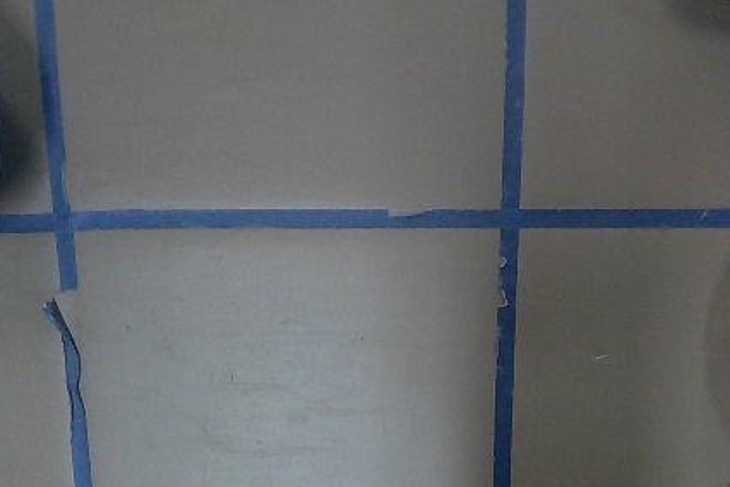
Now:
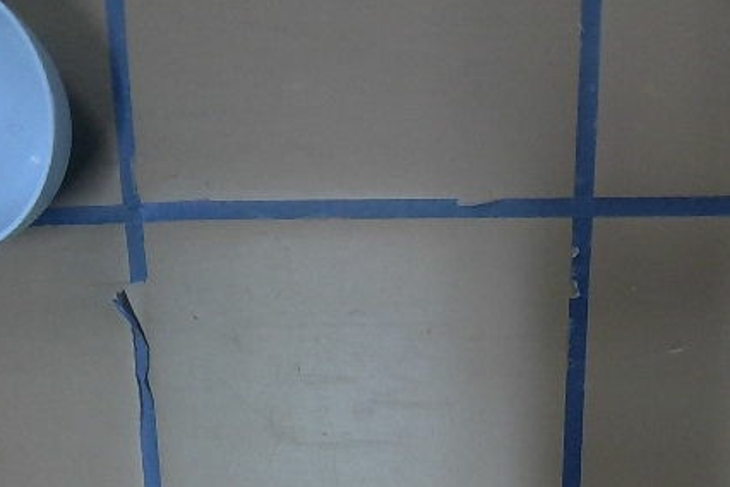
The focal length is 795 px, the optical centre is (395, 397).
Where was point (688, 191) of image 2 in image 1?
[608, 204]
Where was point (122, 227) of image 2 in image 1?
[52, 235]
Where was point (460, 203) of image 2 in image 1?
[391, 213]
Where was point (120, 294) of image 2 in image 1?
[50, 302]
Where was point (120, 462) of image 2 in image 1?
[51, 472]
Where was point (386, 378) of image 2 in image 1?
[320, 385]
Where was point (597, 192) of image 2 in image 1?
[523, 204]
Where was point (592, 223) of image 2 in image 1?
[518, 234]
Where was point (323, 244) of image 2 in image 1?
[255, 253]
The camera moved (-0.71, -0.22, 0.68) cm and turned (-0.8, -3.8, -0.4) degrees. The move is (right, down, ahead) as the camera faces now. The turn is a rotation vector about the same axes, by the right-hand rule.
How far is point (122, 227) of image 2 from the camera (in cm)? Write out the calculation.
Same point in image 1: (52, 235)
Lens distortion: small
Without the rotation = (52, 235) rotated by (0.8, 3.8, 0.4) degrees = (113, 226)
Disparity in x = 113 - 122 = -9 px, too small to triangulate
Depth ≈ 43.4 cm
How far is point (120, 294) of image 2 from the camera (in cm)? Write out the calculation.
Same point in image 1: (50, 302)
Lens distortion: small
Without the rotation = (50, 302) rotated by (0.8, 3.8, 0.4) degrees = (111, 291)
Disparity in x = 111 - 120 = -9 px, too small to triangulate
Depth ≈ 44.2 cm
